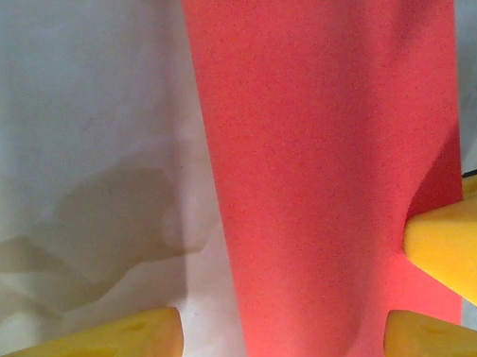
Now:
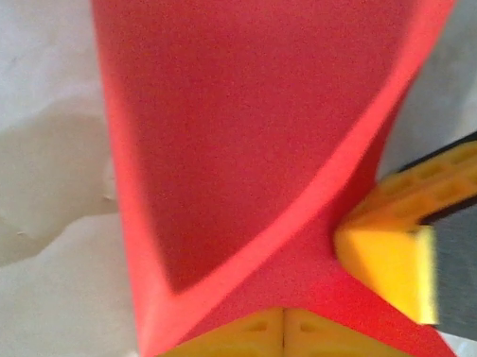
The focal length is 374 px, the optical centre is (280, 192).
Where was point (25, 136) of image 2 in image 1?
[95, 190]
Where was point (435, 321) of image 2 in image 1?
moved
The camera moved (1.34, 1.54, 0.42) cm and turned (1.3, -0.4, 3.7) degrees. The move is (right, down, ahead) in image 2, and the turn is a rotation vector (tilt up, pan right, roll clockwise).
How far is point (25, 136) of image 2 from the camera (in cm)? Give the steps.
Match in image 1: (95, 190)
Lens distortion: small
With the camera's turn undone = (95, 190) rotated by (-1.3, 0.4, -3.7) degrees = (99, 210)
Disparity in x = 99 - 25 = 74 px
Pixels from centre = 99 - 280 = -181 px
Depth = (focal length · move right - pixels from centre · move ahead) / disparity = (374 · 1.34 - (-181) · 0.42) / 74 = (501.16 - (-76.02)) / 74 = 577.18 / 74 = 7.8 cm
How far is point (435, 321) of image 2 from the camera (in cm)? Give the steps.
Match in image 1: it moved, so can't triangulate
Depth ≈ 11.0 cm
